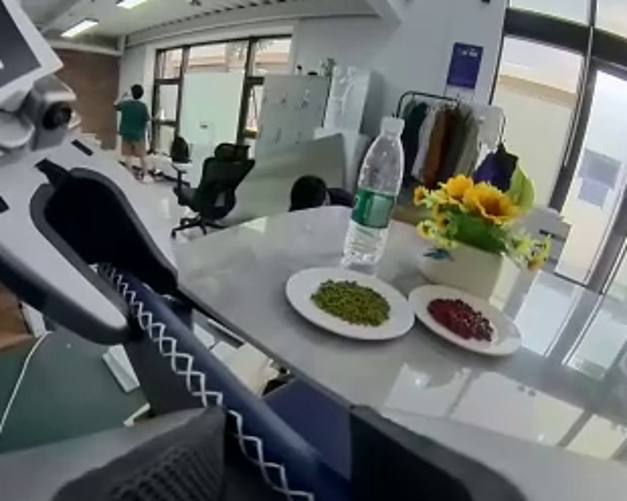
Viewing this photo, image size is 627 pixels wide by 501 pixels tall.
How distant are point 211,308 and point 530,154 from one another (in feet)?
12.459

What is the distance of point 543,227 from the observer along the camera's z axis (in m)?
2.623

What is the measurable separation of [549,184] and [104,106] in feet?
24.975

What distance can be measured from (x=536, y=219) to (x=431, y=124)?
1.370 m

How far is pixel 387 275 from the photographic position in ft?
1.554

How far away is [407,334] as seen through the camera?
0.335 m

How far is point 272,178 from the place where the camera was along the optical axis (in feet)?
11.145

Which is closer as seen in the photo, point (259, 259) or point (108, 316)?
point (108, 316)

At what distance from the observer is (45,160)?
0.132 meters

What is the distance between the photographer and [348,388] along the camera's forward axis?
248 millimetres

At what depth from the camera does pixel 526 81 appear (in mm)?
2779

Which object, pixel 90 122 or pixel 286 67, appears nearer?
pixel 286 67

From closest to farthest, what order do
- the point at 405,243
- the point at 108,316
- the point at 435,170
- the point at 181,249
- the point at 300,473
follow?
1. the point at 300,473
2. the point at 108,316
3. the point at 181,249
4. the point at 405,243
5. the point at 435,170

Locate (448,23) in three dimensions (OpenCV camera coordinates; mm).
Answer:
(1497, -2448, 2766)

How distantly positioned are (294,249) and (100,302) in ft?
1.281

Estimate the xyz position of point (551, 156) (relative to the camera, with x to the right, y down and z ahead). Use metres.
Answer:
(2.592, -1.022, 2.843)

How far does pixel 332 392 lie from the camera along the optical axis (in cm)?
24.4
